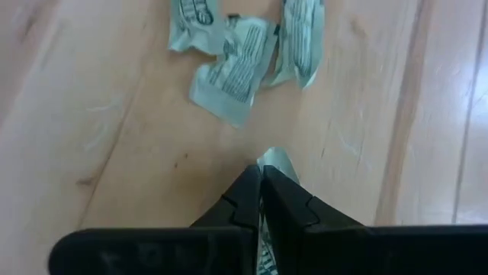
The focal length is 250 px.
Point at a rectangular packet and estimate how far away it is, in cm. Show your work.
Position in the image: (197, 27)
Edge pixels: (170, 27), (224, 27)
Size in the image = 224 - 170 = 54 px
True size ≈ 2.5 cm
Depth = focal length · true size / size in the image = 250 · 2.5 / 54 = 11.6 cm
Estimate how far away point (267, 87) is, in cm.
12.4
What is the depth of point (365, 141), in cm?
12.8
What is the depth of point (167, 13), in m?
0.121
